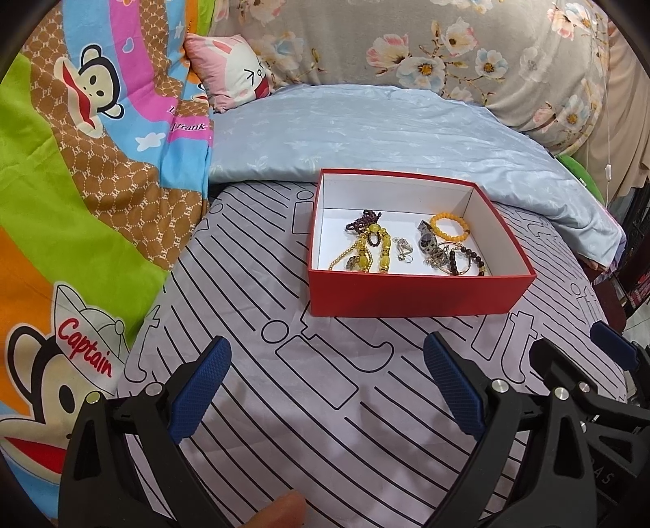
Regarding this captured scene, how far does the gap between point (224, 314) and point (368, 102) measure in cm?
84.0

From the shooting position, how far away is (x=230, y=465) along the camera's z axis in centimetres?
13.9

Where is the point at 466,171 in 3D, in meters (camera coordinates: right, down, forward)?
(0.267, -0.174, 0.393)

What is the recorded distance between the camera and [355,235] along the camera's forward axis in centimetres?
31.9

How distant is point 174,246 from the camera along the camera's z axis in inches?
13.87

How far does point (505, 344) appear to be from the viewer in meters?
0.206

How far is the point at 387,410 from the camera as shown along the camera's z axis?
6.94 inches

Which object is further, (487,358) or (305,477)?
(487,358)

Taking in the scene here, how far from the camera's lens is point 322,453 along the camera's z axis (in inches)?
6.03

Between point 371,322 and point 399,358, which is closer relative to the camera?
point 399,358

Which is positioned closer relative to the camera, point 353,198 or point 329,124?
point 353,198

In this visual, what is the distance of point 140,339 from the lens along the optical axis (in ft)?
0.678

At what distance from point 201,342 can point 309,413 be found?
0.121m

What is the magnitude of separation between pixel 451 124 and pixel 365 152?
1.612 ft

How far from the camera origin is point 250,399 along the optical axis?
0.181 meters

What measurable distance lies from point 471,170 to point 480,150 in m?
0.187

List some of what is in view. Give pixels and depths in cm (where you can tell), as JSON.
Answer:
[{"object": "silver watch", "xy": [427, 242], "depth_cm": 29.4}, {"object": "orange bead bracelet", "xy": [448, 228]}, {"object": "pink pillow", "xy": [232, 77], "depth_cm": 64.2}, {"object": "light blue duvet", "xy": [386, 134], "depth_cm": 50.2}, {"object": "yellow bead necklace", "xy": [363, 260]}, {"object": "red box", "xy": [410, 297], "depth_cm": 20.7}]

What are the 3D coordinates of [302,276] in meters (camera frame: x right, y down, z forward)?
(-0.025, 0.014, 0.273)
